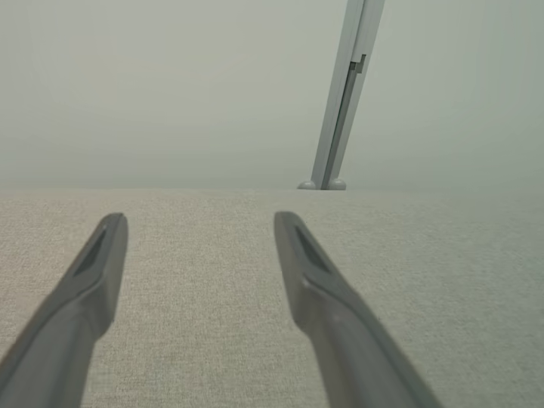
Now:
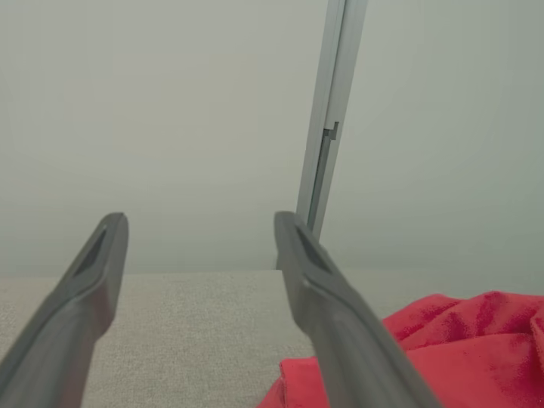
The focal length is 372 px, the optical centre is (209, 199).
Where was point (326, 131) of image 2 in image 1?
[352, 64]
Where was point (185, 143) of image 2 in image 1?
[214, 73]
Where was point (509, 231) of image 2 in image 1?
[528, 173]
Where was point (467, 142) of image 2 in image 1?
[494, 80]
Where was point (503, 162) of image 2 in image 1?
[529, 103]
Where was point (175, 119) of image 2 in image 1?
[205, 48]
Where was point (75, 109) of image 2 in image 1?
[110, 37]
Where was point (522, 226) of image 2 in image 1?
[542, 169]
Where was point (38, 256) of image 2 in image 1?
[75, 180]
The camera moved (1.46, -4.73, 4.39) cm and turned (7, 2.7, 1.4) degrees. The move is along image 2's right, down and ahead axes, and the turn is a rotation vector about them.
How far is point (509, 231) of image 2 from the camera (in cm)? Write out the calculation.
Match in image 1: (528, 173)
Lens distortion: too large to triangulate
Depth by eye ≈ 83.7 cm
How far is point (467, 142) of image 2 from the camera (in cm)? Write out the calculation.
Match in image 1: (494, 80)
Lens distortion: too large to triangulate
Depth by eye ≈ 73.9 cm
